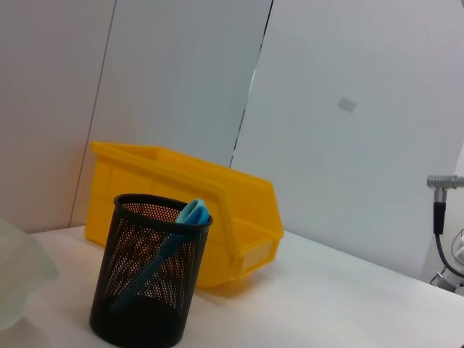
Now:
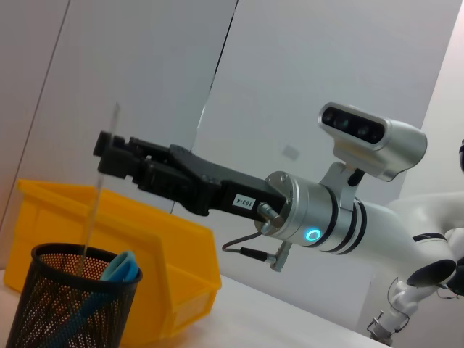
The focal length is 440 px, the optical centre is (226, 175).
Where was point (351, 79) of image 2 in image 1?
[410, 22]
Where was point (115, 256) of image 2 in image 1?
[186, 204]
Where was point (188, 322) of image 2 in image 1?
[255, 267]
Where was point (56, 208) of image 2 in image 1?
[127, 166]
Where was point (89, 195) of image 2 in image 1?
[154, 155]
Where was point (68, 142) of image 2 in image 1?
[131, 105]
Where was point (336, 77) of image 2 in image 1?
[394, 22]
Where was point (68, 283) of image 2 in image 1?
[149, 225]
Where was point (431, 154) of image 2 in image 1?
out of view
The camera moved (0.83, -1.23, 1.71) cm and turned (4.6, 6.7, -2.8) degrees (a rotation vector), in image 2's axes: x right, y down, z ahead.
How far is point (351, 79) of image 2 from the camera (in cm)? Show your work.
Match in image 1: (410, 22)
Lens distortion: small
Corrected for the turn = (410, 22) rotated by (-4.6, -6.7, 2.8) degrees = (355, 73)
Disparity in y = 73 - 79 = -6 px, too small to triangulate
Estimated depth ≈ 81.4 cm
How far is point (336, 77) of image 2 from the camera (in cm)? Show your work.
Match in image 1: (394, 22)
Lens distortion: small
Corrected for the turn = (394, 22) rotated by (-4.6, -6.7, 2.8) degrees = (340, 72)
Disparity in y = 72 - 77 = -5 px, too small to triangulate
Estimated depth ≈ 82.1 cm
